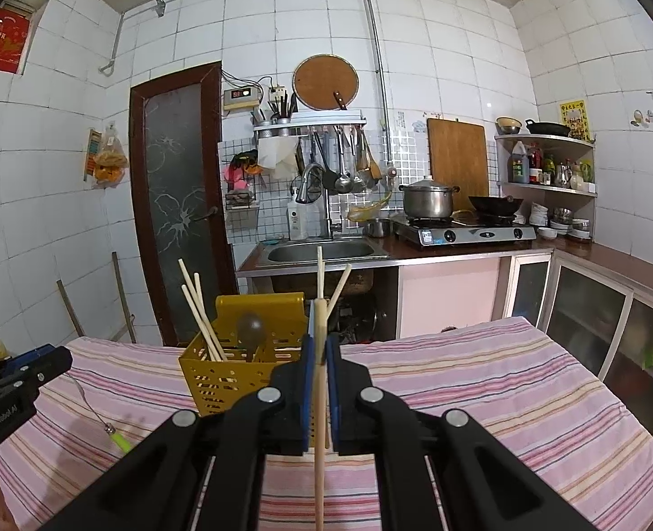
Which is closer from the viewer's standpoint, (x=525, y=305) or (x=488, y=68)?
(x=525, y=305)

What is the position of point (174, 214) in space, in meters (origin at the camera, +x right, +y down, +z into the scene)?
(-0.914, -0.310, 1.467)

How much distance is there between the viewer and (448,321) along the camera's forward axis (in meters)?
1.188

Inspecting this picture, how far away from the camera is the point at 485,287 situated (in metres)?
1.169

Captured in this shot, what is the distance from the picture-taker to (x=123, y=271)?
1.504m

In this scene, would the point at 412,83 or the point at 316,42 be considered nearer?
the point at 316,42

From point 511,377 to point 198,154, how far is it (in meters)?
1.668

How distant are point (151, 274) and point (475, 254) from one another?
1.834 metres

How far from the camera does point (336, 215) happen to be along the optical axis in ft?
4.847

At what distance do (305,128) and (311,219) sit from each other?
497 millimetres

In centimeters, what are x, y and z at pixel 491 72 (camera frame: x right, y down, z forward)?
(117.3, -136.0, 133.4)

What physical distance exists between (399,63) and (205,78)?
45.63 inches

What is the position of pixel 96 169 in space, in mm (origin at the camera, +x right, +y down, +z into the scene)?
(-1391, -592, 1169)

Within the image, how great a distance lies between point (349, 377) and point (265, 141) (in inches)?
53.62

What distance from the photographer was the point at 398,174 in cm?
146.9

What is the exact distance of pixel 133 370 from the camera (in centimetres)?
38.3

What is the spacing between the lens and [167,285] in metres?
1.583

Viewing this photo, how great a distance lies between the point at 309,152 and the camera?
1370 mm

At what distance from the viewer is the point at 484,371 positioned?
352 mm

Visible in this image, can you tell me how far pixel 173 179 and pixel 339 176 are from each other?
979 millimetres

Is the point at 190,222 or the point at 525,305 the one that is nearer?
the point at 525,305
